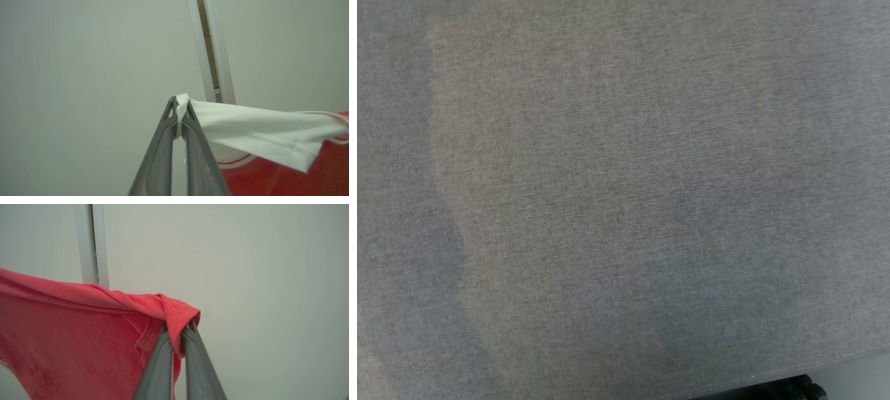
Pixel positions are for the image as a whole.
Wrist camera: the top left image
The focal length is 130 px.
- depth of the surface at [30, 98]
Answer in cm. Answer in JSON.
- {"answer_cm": 33.9}
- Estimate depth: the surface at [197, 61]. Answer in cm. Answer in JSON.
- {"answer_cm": 38.9}
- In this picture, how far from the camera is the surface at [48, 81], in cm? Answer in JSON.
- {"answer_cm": 34.6}
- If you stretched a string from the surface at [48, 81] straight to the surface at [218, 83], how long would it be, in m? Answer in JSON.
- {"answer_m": 0.470}
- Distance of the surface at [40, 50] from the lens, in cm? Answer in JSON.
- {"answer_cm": 34.6}
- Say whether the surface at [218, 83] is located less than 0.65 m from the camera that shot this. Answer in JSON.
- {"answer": true}
